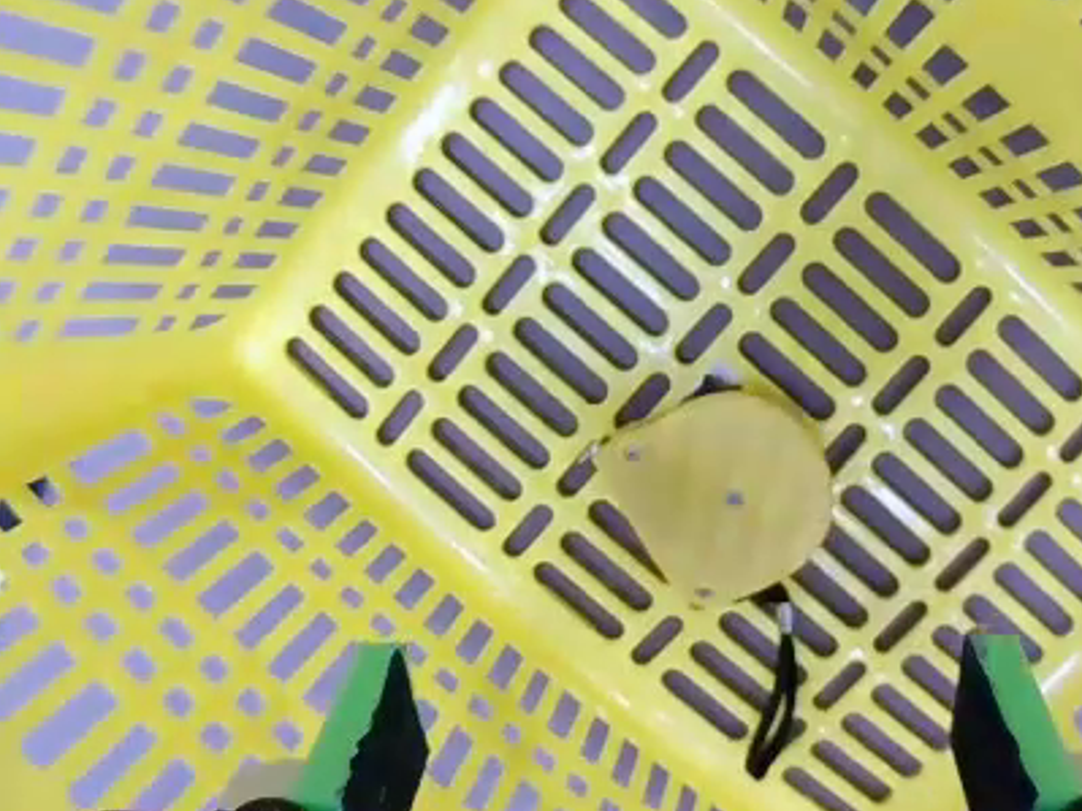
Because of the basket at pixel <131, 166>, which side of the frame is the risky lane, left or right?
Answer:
Left.
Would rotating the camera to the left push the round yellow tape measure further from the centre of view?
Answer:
Yes.
